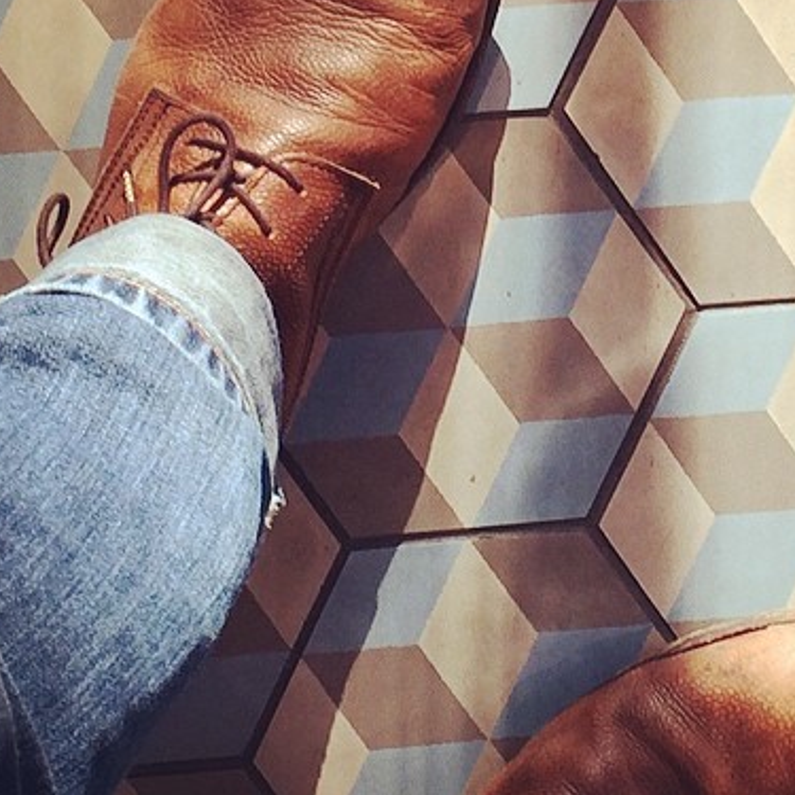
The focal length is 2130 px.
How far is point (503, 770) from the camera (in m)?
0.939
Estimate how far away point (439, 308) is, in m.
0.935
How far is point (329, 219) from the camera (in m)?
0.890
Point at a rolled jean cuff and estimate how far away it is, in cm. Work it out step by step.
Pixel: (187, 293)
Opposite edges: (85, 238), (280, 365)
Apparent size = √((280 − 85)² + (365 − 238)²) = 233 px
Actual size ≈ 8.8 cm
Distance from the camera = focal length × actual size ÷ apparent size = 2130 × 8.8 ÷ 233 = 80.4 cm
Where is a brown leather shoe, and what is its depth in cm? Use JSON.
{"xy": [314, 49], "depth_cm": 90.8}
